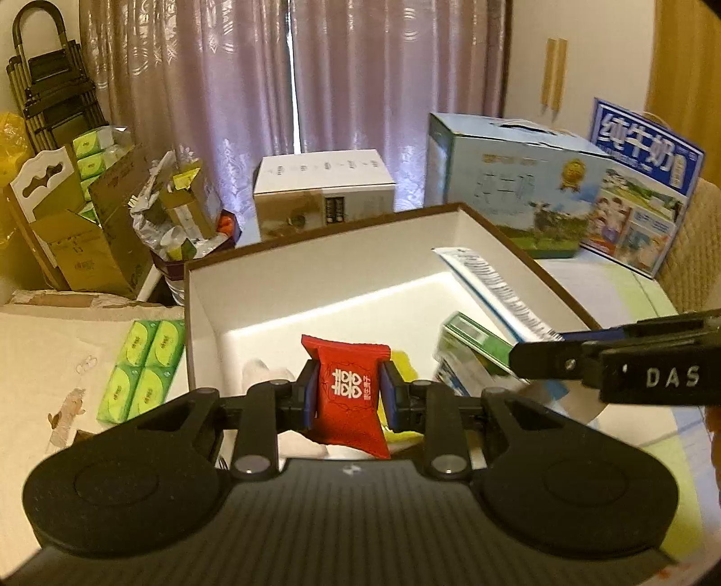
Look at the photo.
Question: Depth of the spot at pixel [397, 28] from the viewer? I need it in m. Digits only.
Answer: 0.946

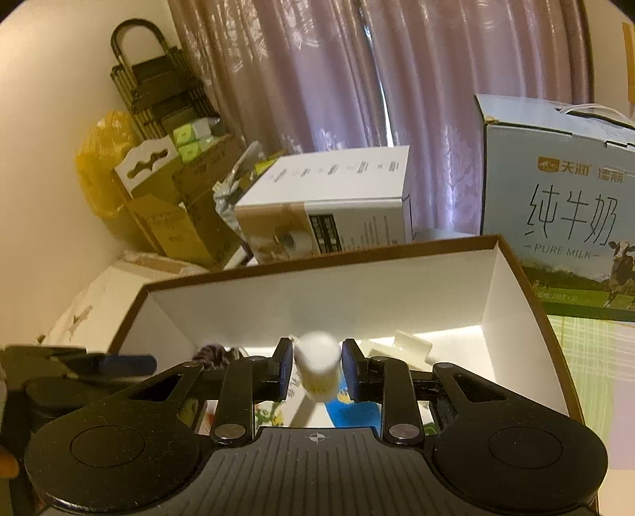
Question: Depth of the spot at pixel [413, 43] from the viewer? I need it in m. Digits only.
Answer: 0.748

